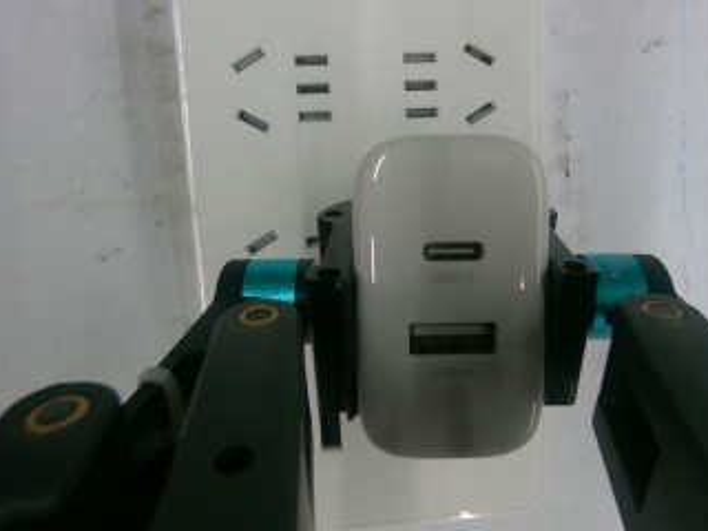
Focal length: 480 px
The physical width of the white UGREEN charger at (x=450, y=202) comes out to 1.3 inches.
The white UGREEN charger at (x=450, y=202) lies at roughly 3.4 inches from the camera.
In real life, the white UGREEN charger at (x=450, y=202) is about 2.3 inches long.
